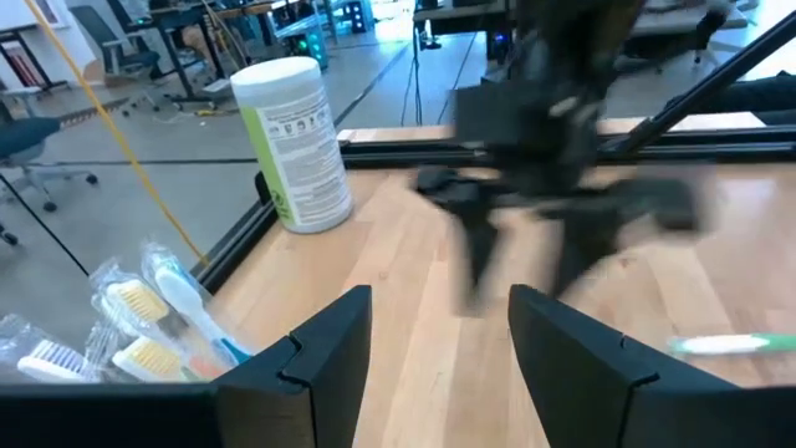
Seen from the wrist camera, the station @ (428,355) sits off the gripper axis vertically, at 18 centimetres down.
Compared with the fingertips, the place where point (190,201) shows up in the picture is higher.
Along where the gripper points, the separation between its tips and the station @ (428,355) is 21 centimetres.
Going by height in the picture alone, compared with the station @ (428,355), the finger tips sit higher.
